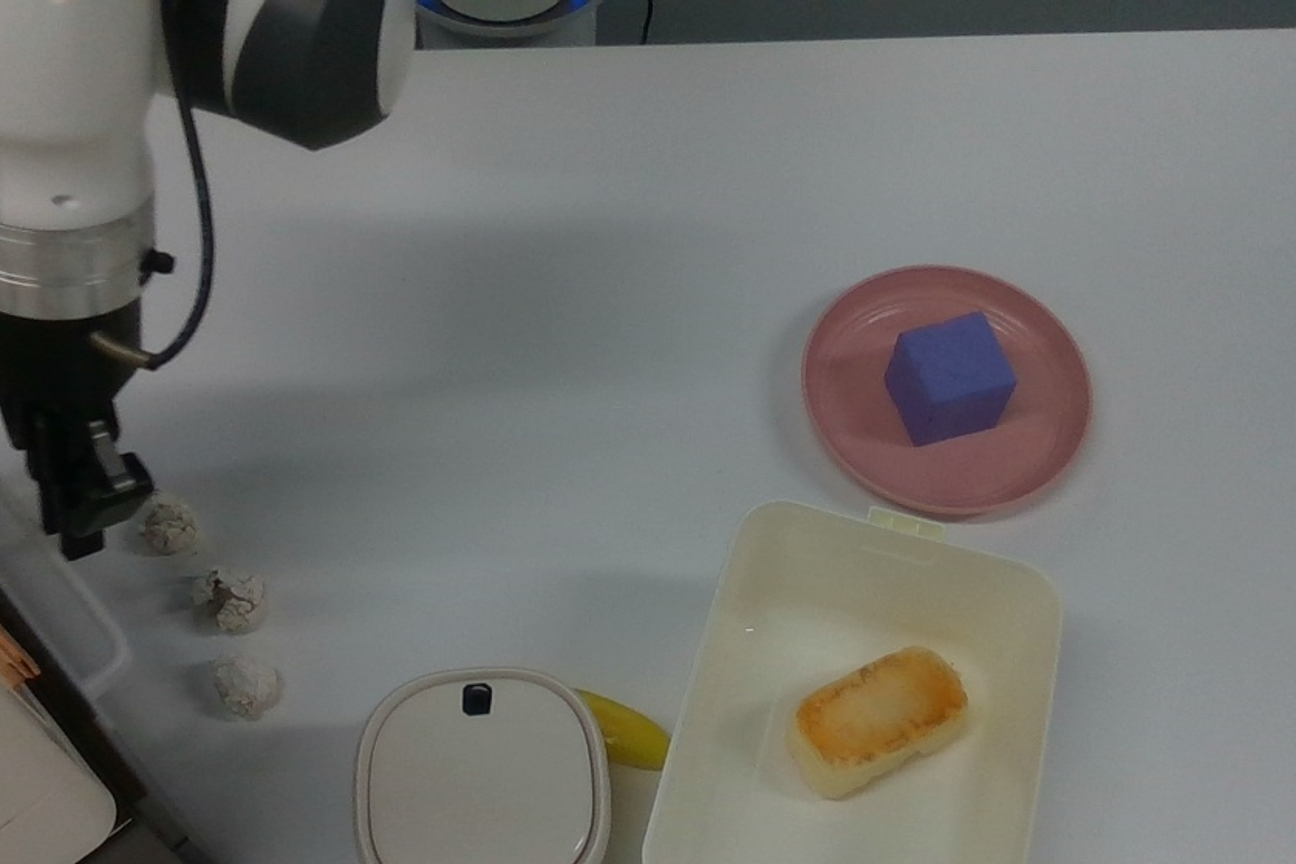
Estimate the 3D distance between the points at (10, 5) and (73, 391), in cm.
18.8
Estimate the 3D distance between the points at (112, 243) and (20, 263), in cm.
3.7
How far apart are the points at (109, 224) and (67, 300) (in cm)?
3.9
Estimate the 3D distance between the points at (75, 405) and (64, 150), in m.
0.139
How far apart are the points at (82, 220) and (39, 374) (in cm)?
9.0
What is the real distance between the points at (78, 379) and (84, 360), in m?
0.010
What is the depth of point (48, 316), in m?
0.585
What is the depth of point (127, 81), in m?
0.530
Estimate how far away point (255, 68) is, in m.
0.576
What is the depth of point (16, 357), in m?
0.609
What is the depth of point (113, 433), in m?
0.656
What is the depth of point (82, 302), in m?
0.586
